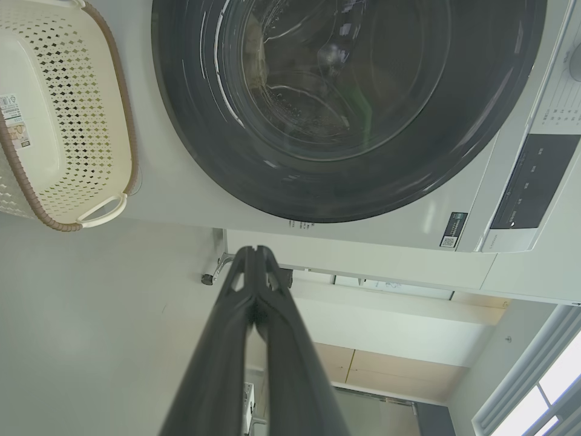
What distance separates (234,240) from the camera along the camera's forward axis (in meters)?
1.418

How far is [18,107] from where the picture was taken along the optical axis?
0.385 m

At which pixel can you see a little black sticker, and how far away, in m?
(452, 229), 0.502 m

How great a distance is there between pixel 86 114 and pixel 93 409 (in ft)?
2.200

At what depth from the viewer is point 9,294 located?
406 millimetres

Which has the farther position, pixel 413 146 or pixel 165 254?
pixel 165 254

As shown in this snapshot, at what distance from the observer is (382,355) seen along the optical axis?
462.2 centimetres

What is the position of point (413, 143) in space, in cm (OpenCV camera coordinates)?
(17.2, -10.6, 43.6)

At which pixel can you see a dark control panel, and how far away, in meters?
(534,181), 0.453 meters

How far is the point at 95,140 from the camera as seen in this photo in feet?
1.559

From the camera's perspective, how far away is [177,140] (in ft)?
1.589

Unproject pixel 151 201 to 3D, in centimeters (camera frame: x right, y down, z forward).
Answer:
(-27.4, -3.1, 55.0)

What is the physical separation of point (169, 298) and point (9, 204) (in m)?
0.757

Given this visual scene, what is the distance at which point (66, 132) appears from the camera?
46.4 cm

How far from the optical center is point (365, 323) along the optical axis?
4302mm

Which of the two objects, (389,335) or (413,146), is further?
(389,335)

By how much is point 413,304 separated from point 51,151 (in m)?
4.518

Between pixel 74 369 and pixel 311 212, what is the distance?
1.955 feet

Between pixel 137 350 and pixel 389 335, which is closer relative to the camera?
pixel 137 350
